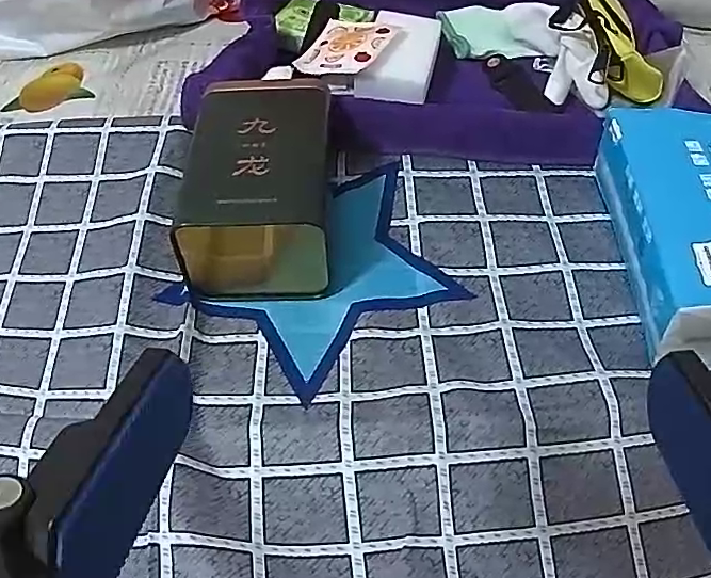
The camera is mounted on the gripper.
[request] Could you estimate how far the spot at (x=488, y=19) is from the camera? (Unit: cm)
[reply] 50
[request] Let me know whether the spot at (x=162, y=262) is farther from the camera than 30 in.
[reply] No.
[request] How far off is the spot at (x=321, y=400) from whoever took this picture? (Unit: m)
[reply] 0.32
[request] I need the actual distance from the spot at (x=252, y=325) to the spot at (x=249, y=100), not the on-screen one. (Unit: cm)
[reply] 13
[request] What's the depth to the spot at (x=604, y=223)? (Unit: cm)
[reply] 39
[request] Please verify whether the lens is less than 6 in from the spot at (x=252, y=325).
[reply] No.
